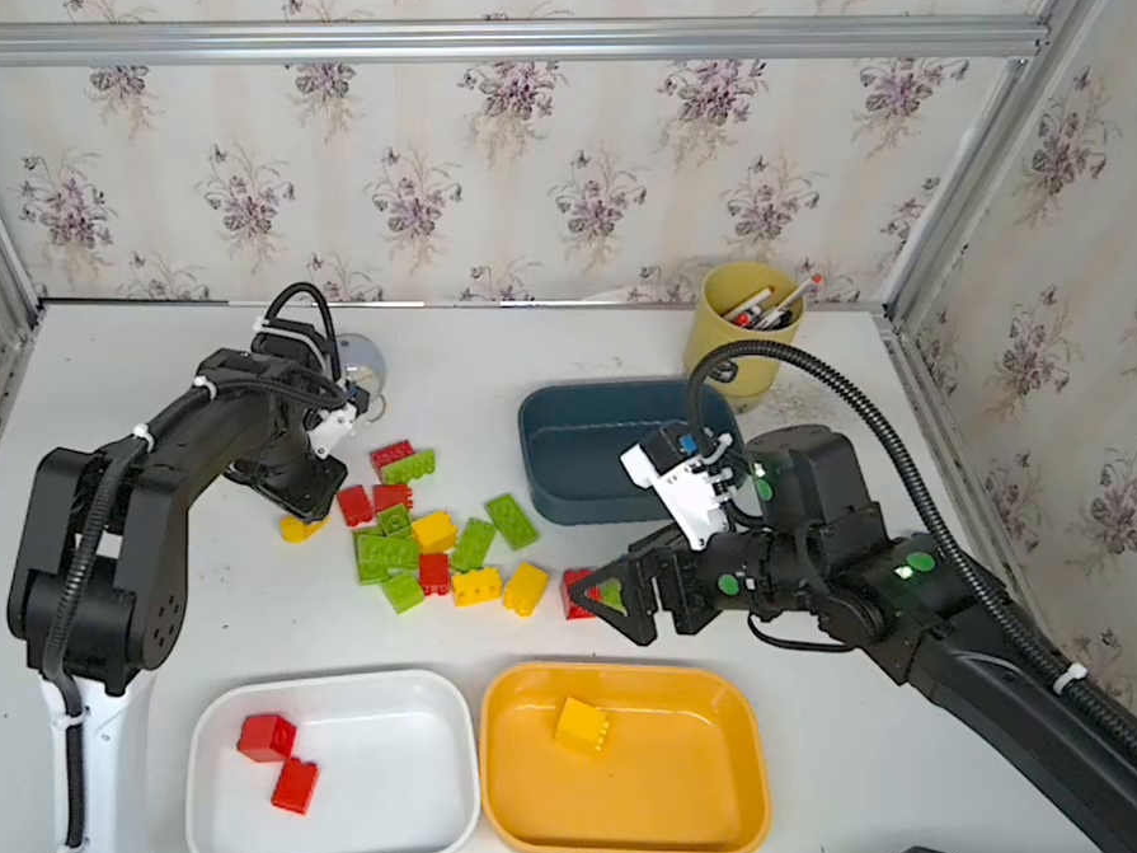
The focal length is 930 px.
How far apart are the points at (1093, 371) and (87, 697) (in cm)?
100.3
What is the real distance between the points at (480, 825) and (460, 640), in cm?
21.9
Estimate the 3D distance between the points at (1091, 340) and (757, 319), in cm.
33.1
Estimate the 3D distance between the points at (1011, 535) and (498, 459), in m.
0.603
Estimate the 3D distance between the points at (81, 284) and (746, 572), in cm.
95.5
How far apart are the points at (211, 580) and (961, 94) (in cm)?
100.2
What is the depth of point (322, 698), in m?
0.861
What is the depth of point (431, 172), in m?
1.166
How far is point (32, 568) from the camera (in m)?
0.569
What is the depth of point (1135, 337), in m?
0.907
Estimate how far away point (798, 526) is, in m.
0.616
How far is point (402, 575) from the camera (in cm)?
97.2
